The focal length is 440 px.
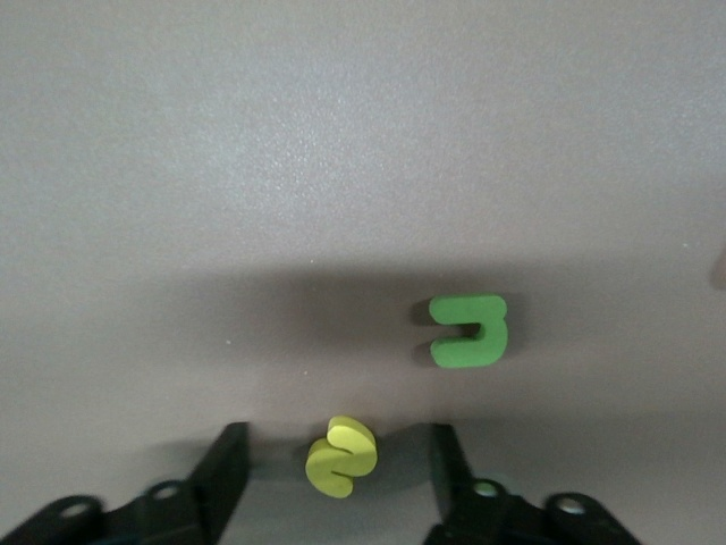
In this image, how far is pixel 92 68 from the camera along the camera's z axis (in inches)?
5.30

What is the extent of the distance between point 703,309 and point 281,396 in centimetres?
14.7

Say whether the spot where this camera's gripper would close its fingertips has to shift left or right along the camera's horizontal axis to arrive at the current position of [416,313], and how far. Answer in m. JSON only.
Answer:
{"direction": "right", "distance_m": 0.027}

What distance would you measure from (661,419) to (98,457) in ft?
0.645

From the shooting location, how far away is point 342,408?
0.150 meters

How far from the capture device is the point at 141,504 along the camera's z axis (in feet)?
0.352

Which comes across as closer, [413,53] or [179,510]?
[179,510]

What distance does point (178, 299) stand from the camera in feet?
0.472

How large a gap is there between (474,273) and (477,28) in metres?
0.077

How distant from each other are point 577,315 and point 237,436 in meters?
0.122

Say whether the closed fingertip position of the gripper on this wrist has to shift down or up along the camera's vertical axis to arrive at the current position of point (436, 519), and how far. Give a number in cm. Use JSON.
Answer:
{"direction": "down", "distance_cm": 2.4}

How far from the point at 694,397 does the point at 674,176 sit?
77mm

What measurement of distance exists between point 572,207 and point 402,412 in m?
0.089

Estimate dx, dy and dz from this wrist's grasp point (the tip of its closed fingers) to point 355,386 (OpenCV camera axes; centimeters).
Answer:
(0.7, -2.5, -1.5)

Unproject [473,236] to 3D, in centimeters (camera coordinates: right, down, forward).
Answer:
(3.5, -1.3, 14.4)

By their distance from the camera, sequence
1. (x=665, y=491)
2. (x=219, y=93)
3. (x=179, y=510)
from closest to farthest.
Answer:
(x=179, y=510) < (x=219, y=93) < (x=665, y=491)

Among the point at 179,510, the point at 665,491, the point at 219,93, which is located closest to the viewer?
the point at 179,510

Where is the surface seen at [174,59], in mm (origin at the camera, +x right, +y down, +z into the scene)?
(-60, -67, 135)

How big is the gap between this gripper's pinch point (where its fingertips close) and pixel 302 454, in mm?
18

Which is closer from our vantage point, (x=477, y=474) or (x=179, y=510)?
(x=179, y=510)

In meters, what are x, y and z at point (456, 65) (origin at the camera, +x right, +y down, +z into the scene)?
(0.028, -0.067, 0.137)

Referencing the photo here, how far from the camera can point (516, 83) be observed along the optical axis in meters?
0.139

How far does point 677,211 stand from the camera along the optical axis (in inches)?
5.70

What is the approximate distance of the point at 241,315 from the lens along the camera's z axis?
14.5 centimetres

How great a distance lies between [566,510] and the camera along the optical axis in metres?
0.101

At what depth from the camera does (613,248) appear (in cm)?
14.6
